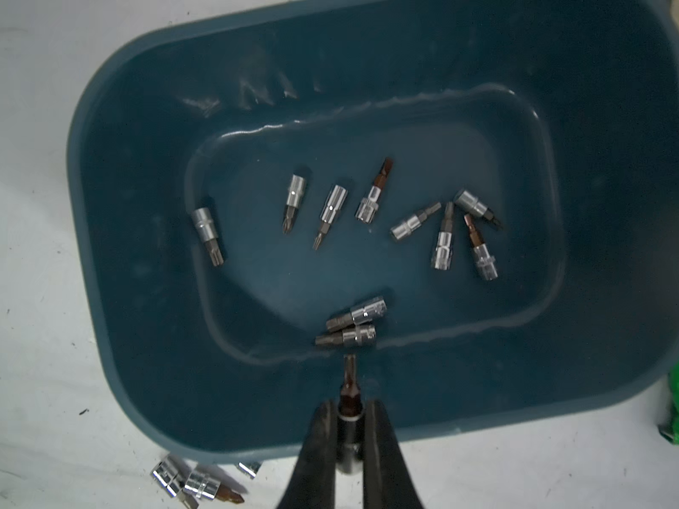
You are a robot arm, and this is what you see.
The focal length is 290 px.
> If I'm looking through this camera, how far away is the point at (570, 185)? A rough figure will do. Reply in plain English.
16 centimetres or so.
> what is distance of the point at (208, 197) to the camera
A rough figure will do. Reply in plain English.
Estimated at 18 centimetres.
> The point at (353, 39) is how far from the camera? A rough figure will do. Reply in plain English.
12 centimetres or so.
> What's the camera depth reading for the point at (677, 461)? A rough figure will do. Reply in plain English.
Roughly 17 centimetres from the viewpoint.
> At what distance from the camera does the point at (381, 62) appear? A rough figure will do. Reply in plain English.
Roughly 14 centimetres.
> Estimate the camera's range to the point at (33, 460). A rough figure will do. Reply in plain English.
Maybe 19 centimetres.
